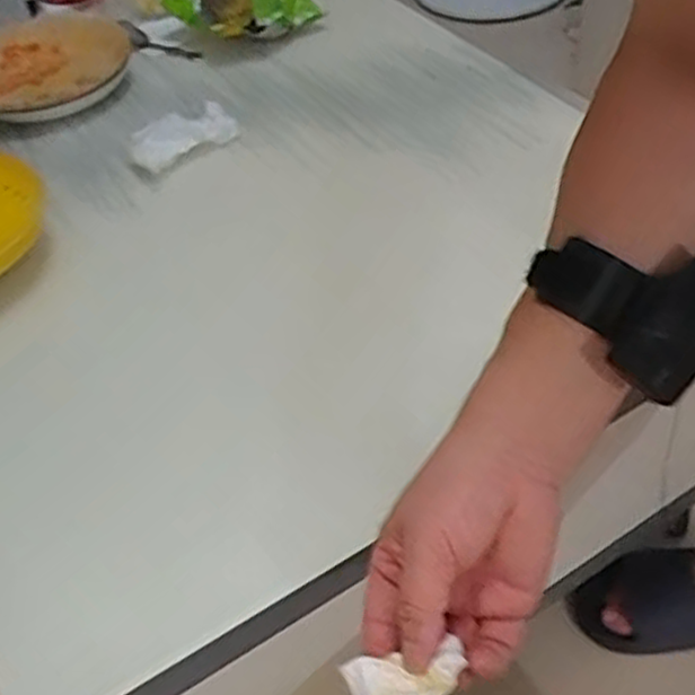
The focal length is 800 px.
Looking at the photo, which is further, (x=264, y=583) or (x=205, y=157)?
(x=205, y=157)

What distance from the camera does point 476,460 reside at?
0.397 meters

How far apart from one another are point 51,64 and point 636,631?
899mm

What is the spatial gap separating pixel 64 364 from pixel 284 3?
0.487 metres

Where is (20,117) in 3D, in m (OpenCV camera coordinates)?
(-0.330, -0.232, 0.802)

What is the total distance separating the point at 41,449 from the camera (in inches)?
28.07

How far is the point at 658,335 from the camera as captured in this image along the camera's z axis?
36.3 cm

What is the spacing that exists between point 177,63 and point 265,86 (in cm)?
10.6

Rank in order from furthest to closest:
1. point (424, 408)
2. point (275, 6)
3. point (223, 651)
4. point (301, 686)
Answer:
point (275, 6), point (424, 408), point (301, 686), point (223, 651)

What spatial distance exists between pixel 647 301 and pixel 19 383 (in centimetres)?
54.4

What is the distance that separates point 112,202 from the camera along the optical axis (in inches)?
30.90

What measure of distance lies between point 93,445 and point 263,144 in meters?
0.355

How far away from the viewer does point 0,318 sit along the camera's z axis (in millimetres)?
696

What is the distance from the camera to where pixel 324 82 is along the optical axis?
2.923 ft

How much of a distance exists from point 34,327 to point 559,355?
0.500 metres

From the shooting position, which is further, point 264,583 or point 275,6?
point 275,6

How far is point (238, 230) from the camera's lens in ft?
2.665

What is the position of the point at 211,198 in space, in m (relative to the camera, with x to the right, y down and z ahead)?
(-0.140, -0.155, 0.823)

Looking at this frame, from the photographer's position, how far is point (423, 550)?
1.266 feet

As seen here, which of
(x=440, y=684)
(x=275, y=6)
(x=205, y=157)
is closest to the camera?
(x=440, y=684)

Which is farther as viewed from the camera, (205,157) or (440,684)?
(205,157)

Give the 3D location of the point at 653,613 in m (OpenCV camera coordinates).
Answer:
(0.341, 0.295, 0.906)

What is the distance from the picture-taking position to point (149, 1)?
965 mm
